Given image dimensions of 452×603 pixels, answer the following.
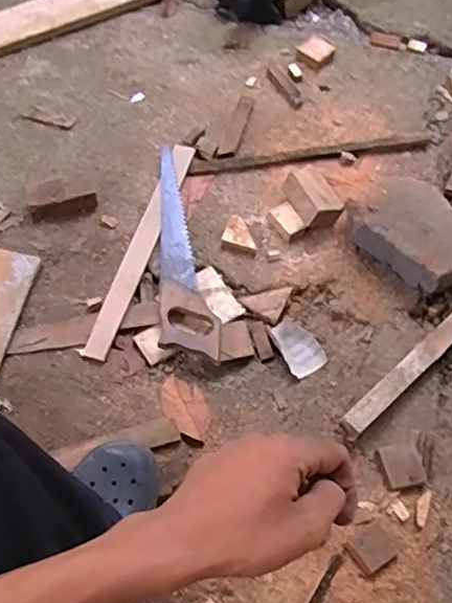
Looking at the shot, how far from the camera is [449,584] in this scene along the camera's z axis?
764 mm

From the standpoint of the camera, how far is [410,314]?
3.225ft

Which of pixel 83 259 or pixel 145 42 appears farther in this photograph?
pixel 145 42

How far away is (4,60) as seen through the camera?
1.264 m

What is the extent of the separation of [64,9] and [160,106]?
0.328 meters

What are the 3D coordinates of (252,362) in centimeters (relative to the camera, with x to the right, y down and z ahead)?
(4.1, 9.8, 93.7)

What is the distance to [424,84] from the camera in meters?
1.251

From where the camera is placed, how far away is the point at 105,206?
107.6 centimetres

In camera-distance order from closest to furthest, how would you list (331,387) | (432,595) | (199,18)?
(432,595) → (331,387) → (199,18)

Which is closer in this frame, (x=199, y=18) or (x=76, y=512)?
(x=76, y=512)

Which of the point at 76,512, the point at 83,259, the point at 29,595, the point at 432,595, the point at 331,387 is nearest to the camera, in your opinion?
the point at 29,595

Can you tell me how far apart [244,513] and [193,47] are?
1.176 m

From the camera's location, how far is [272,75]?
1.241 metres

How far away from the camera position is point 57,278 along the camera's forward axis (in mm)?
998

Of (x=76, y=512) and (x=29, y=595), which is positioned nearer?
(x=29, y=595)

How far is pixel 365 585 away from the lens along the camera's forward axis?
752 mm

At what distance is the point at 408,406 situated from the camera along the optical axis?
893mm

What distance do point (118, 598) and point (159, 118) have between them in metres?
1.031

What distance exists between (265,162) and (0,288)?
51.9 centimetres

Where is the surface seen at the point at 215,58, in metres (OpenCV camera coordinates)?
(-0.027, -0.481, 1.284)

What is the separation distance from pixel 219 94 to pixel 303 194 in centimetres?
32.1

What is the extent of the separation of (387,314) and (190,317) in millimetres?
311

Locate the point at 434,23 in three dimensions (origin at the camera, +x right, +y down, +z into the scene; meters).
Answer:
(0.428, -0.566, 1.376)
